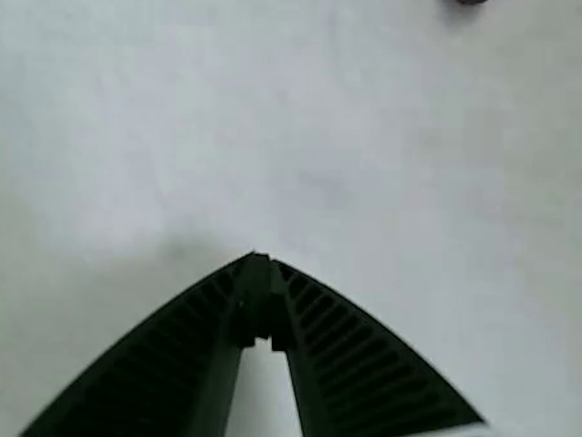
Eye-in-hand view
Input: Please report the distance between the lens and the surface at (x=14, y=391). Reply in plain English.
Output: The camera is 0.149 metres from the surface at (x=14, y=391).
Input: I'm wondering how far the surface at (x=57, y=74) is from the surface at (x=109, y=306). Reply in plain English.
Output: ~0.064 metres
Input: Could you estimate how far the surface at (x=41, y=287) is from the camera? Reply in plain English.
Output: Depth: 0.151 metres.
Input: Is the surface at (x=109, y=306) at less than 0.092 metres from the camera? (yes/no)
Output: no
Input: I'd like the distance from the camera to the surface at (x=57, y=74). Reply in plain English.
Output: About 0.156 metres.
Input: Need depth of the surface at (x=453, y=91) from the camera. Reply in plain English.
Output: That's 0.144 metres.
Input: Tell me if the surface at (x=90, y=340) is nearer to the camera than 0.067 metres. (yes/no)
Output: no
